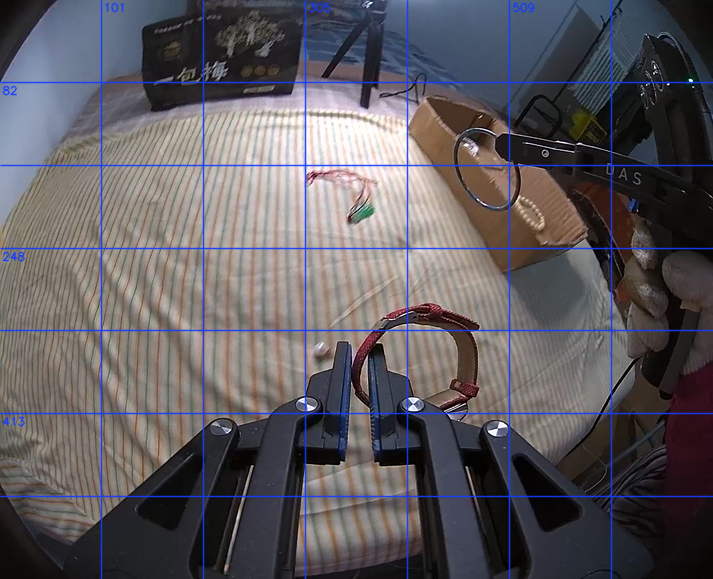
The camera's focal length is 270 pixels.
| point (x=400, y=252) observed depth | 24.7 cm |
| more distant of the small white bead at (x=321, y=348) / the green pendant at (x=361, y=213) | The green pendant |
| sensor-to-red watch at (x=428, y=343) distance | 21.2 cm |
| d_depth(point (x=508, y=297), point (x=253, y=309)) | 7.0 cm |
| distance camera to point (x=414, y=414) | 7.5 cm |
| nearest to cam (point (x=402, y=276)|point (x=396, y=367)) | Point (x=396, y=367) |
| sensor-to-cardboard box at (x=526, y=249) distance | 23.3 cm |
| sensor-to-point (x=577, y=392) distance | 22.7 cm |
